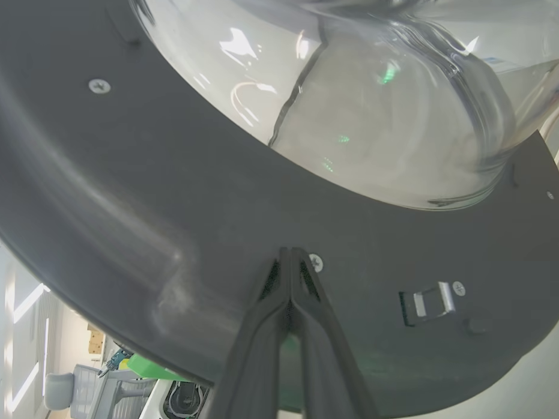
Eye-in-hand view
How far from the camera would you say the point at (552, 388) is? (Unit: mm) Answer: 410mm
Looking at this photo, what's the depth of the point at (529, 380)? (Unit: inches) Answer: 17.3in
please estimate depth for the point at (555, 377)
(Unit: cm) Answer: 41.1cm
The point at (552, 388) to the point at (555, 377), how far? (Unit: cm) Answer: 1.6cm
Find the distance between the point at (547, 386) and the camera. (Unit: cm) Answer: 41.7cm
